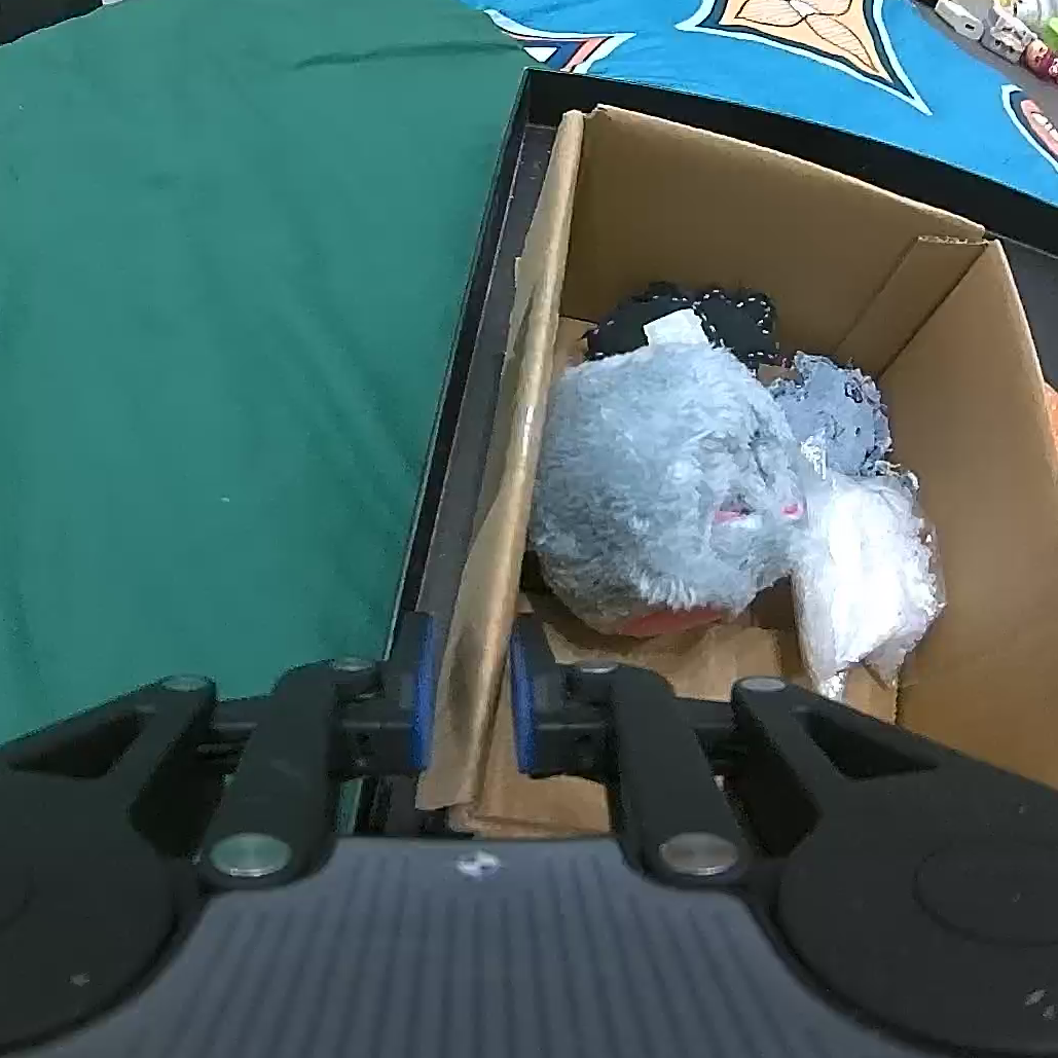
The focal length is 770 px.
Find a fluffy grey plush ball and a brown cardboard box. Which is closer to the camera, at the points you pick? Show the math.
Fluffy grey plush ball: at (664, 474), depth: about 16.8 cm
Brown cardboard box: at (904, 289), depth: about 23.8 cm
Comparison: 16.8 < 23.8
Answer: fluffy grey plush ball
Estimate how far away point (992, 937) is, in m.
0.041
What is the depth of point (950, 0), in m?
0.593
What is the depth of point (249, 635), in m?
0.236
